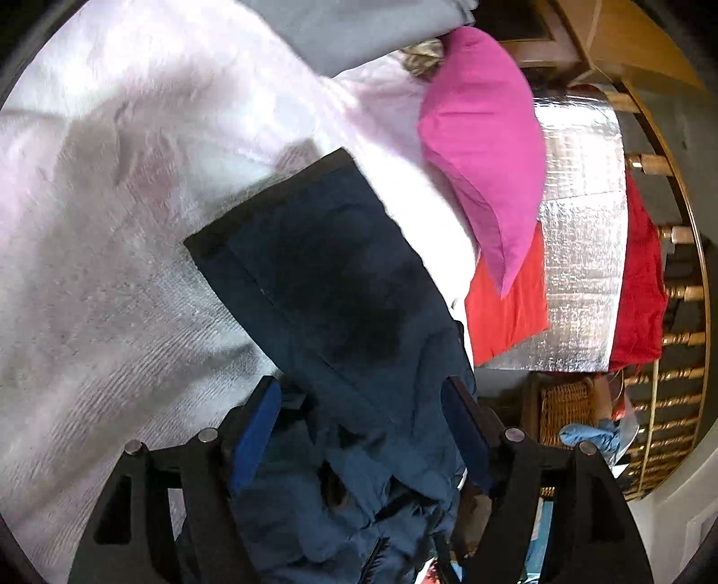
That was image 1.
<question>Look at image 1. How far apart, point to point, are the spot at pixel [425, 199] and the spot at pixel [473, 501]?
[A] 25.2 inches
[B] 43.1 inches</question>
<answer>B</answer>
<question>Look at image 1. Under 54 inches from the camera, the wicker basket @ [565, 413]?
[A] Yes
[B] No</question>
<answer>A</answer>
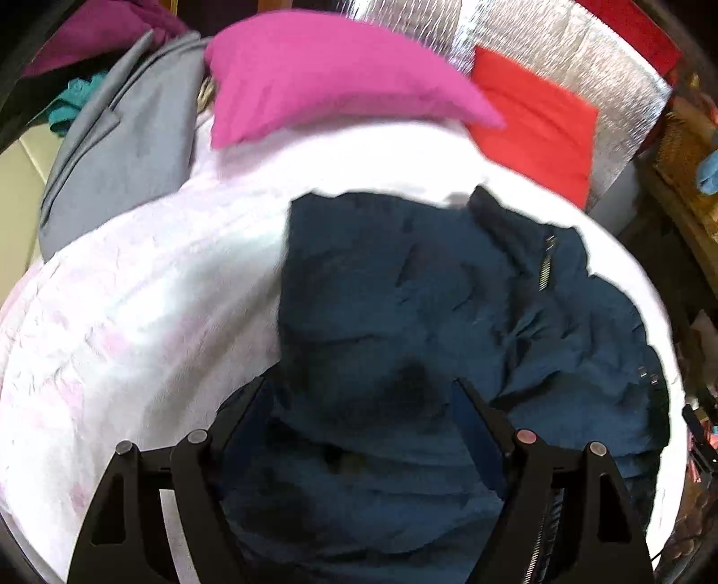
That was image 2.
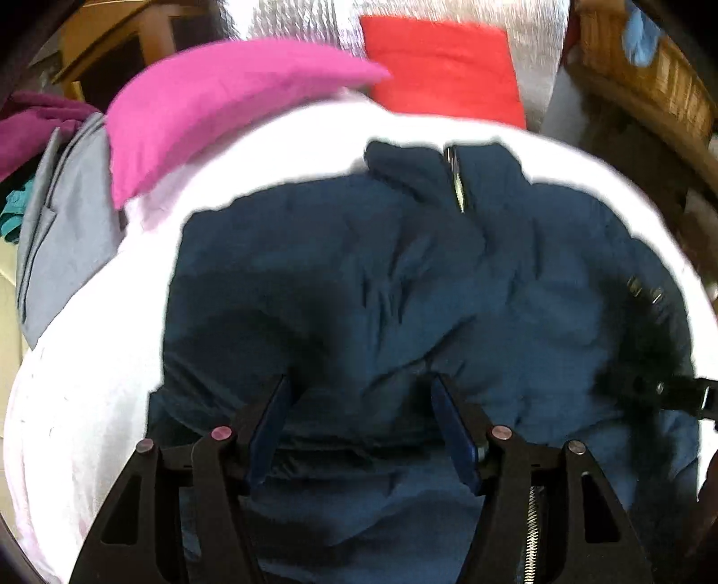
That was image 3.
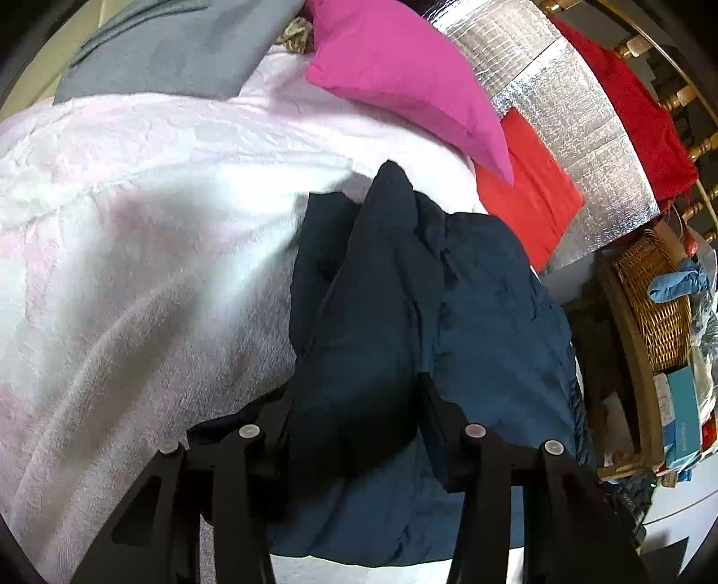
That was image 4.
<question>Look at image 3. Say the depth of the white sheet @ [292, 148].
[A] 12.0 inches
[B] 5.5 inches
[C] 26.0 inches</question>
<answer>A</answer>
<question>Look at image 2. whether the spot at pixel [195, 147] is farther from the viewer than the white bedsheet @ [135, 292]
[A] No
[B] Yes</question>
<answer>B</answer>
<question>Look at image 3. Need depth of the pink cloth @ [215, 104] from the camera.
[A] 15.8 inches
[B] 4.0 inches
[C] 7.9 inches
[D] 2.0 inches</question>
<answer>C</answer>
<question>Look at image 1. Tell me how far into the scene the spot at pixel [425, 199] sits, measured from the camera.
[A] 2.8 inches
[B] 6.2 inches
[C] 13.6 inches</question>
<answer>C</answer>
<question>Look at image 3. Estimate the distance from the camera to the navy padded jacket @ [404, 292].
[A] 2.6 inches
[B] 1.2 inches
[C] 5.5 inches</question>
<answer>C</answer>
